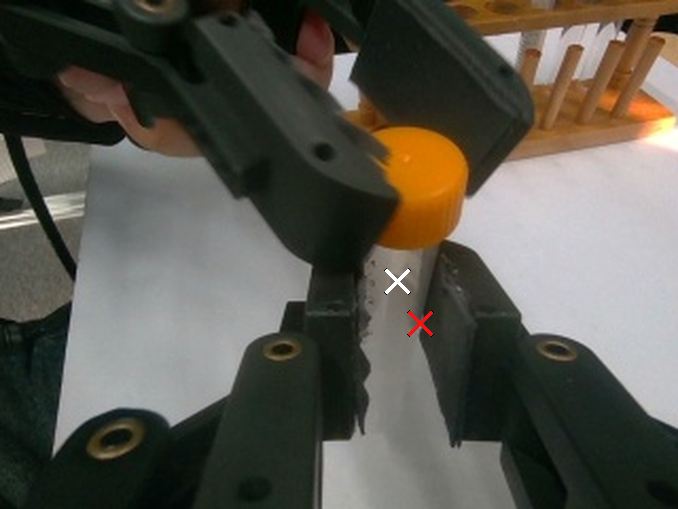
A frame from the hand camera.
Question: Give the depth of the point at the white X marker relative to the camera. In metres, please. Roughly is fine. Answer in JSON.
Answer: {"estimate_m": 0.08}

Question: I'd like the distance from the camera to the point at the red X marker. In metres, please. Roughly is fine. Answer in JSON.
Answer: {"estimate_m": 0.10}

